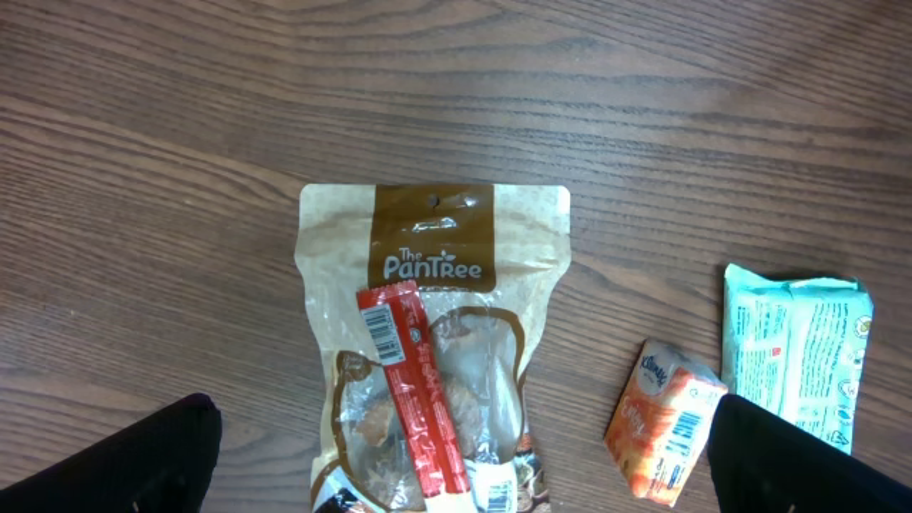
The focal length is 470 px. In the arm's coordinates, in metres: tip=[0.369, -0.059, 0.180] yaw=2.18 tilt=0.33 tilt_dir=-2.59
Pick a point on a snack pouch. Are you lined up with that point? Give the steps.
Snack pouch: at (795, 328)
Where the gripper would land: (450, 281)
Error right in the image ~ 0.195 m
Error up in the image ~ -0.026 m
Image right, in the arm's axes = (cos(yaw), sin(yaw)) = (cos(2.18), sin(2.18)) = (-0.572, 0.820)
Image up, in the arm's axes = (-sin(yaw), cos(yaw)) = (-0.820, -0.572)
Move = error right * image right + error up * image up = 0.195 * (-0.572, 0.820) + (-0.026) * (-0.820, -0.572) = (-0.090, 0.175) m
Target = tip + move = (0.369, -0.059) + (-0.090, 0.175) = (0.279, 0.116) m
Distance to move = sqrt((-0.090)**2 + 0.175**2) = 0.197 m
Lined up (within 0.02 m)? 0.197 >= 0.02, so no
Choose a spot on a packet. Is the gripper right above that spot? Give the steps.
Packet: at (657, 435)
Where the gripper would land: (450, 281)
Error right in the image ~ 0.110 m
Error up in the image ~ -0.078 m
Image right, in the arm's axes = (cos(yaw), sin(yaw)) = (cos(2.18), sin(2.18)) = (-0.572, 0.820)
Image up, in the arm's axes = (-sin(yaw), cos(yaw)) = (-0.820, -0.572)
Move = error right * image right + error up * image up = 0.110 * (-0.572, 0.820) + (-0.078) * (-0.820, -0.572) = (0.001, 0.135) m
Target = tip + move = (0.369, -0.059) + (0.001, 0.135) = (0.370, 0.076) m
Distance to move = sqrt(0.001**2 + 0.135**2) = 0.135 m
Lined up (within 0.02 m)? 0.135 >= 0.02, so no
